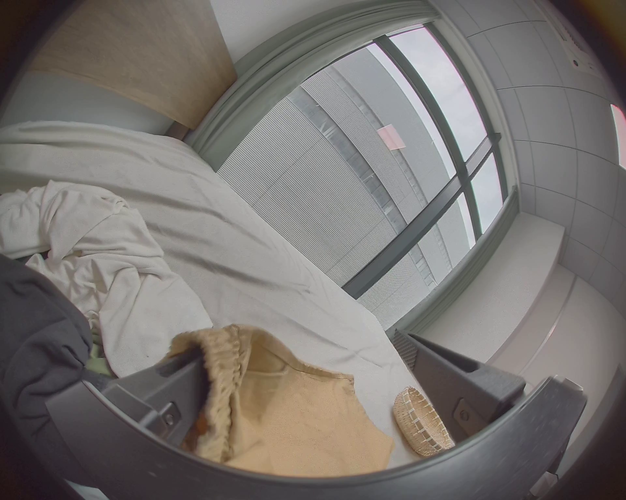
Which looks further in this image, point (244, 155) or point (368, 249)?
point (368, 249)

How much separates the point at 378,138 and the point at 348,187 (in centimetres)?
43.9

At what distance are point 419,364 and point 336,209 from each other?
1.168 metres

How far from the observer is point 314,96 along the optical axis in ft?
2.808

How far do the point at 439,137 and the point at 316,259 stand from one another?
152.2cm

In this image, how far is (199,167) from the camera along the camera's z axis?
0.646 metres

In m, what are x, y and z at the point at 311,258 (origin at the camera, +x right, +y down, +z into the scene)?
(-0.004, 0.067, 1.269)

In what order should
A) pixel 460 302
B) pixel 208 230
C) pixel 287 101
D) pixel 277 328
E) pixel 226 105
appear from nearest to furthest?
pixel 277 328 < pixel 208 230 < pixel 226 105 < pixel 287 101 < pixel 460 302

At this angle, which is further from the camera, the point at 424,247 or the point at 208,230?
the point at 424,247

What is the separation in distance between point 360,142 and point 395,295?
1.342 metres

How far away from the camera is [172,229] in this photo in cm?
27.9

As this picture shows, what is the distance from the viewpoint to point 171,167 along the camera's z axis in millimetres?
424

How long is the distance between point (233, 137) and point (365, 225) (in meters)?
1.070

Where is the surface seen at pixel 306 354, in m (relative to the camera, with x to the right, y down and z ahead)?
(-0.012, 0.232, 0.339)

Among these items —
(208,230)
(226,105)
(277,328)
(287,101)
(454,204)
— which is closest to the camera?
(277,328)

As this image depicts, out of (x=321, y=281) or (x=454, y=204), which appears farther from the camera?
(x=454, y=204)

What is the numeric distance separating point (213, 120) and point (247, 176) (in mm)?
390

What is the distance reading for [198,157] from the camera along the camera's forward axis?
71.9 centimetres

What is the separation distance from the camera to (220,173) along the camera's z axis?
0.909 m

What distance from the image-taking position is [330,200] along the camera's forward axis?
114.0 centimetres

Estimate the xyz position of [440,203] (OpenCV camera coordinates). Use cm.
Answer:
(113.6, -40.3, 123.6)

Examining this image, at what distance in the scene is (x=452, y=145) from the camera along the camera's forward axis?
3.594ft

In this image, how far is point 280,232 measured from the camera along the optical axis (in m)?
1.142
